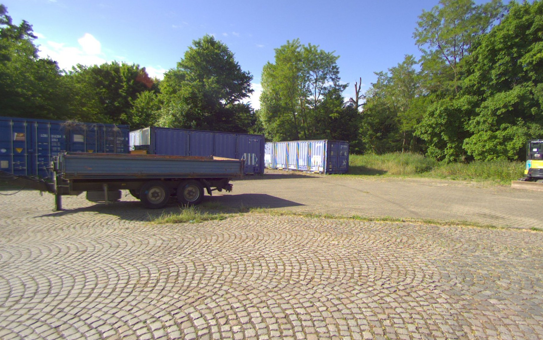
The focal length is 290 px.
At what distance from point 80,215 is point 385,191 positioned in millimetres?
10425

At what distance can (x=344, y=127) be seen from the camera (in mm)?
38667

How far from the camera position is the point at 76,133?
43.2 feet

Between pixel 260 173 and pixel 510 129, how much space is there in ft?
70.1

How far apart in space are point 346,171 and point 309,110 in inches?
678

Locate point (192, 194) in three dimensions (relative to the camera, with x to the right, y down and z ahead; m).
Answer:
(-2.34, 0.68, 8.68)

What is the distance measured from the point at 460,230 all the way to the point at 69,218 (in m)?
8.46

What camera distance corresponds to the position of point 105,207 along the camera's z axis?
25.6ft

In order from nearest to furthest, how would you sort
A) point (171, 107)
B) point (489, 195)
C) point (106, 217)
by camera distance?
point (106, 217)
point (489, 195)
point (171, 107)

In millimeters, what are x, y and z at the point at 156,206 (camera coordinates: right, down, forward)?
(-3134, 947, 8048)

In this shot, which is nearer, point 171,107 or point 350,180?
point 350,180

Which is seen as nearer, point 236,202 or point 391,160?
point 236,202

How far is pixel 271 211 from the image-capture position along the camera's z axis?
7.73m

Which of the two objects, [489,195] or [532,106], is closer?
[489,195]

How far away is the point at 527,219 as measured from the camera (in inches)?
291

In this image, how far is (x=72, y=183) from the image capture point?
7348mm

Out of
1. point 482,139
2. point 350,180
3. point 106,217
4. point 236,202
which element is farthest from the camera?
point 482,139

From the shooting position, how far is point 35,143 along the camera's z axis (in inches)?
490

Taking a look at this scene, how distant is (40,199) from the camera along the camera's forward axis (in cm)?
852

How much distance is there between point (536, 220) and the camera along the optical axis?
730 cm

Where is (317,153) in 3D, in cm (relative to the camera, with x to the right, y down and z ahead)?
(362, -125, 2305)

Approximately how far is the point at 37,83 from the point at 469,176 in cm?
4006

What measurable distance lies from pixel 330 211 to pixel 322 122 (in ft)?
105
